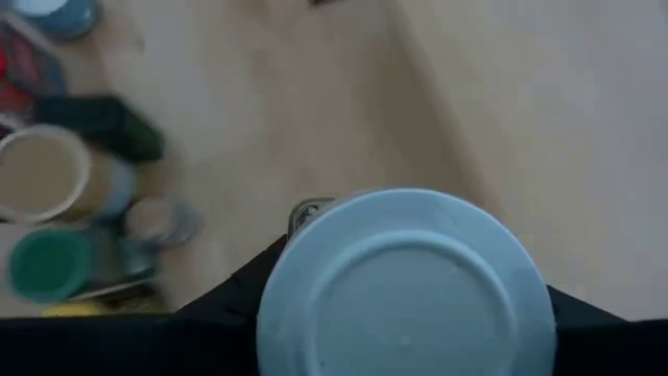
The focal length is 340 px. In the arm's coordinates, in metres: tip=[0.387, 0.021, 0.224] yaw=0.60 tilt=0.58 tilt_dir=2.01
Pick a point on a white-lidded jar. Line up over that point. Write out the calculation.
White-lidded jar: at (404, 282)
Where the gripper would land: (371, 247)
Offset right in the picture ≈ -0.004 m
Offset up in the picture ≈ -0.008 m
Picture right, in the arm's axes = (cos(yaw), sin(yaw)) = (cos(0.60), sin(0.60)) = (0.825, 0.565)
Picture up, in the arm's axes = (-sin(yaw), cos(yaw)) = (-0.565, 0.825)
Move = offset right * picture right + offset up * picture up = -0.004 * (0.825, 0.565) + (-0.008) * (-0.565, 0.825) = (0.001, -0.009) m
New position = tip + move = (0.387, 0.021) + (0.001, -0.009) = (0.388, 0.012) m
Length of the move = sqrt(0.001^2 + (-0.009)^2) = 0.009 m
Lined up already (within 0.02 m)? 0.009 < 0.02, so yes
